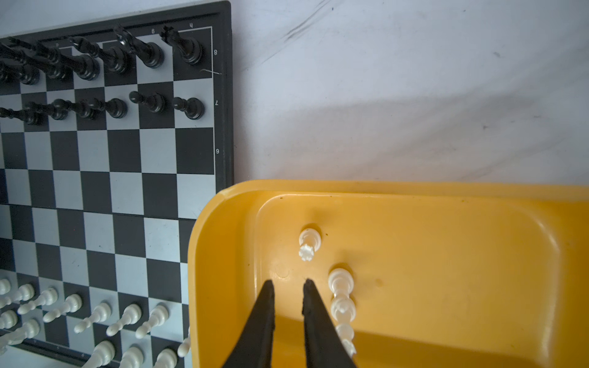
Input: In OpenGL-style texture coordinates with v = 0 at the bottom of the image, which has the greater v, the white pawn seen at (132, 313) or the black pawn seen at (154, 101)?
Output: the black pawn
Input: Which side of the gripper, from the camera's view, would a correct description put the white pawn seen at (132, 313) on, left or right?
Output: left
